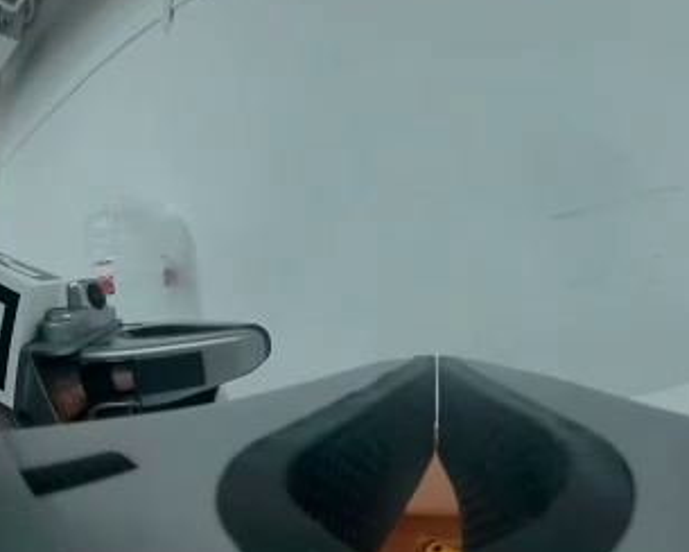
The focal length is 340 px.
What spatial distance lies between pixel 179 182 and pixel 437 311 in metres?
0.941

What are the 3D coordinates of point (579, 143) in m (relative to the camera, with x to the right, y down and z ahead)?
(0.495, -0.268, 0.571)

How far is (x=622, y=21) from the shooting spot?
0.456 metres

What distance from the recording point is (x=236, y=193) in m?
1.027

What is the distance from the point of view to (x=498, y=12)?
1.944 ft

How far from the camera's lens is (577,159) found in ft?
1.905

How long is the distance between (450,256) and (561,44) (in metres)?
0.571

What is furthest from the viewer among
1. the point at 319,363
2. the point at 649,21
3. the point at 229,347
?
the point at 319,363

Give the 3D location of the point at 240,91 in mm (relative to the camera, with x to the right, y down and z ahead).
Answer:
(-349, -544, 979)

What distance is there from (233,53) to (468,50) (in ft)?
2.521

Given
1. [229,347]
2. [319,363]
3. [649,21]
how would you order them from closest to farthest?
[229,347], [649,21], [319,363]

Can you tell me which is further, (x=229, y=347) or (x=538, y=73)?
(x=538, y=73)

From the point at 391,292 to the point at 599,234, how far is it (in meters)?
0.499

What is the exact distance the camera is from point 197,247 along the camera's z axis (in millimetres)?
1137

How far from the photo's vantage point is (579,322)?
25.23 inches

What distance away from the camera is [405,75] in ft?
2.398

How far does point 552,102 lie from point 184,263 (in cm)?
119.1

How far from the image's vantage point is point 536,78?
0.586 metres

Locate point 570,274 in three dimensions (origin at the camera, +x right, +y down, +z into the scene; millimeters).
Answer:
(474, 19, 633)

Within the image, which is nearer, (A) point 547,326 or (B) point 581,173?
(B) point 581,173

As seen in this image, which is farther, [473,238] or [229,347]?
[473,238]

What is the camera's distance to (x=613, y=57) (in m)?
0.490

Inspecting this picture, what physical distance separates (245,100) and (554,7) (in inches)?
35.98
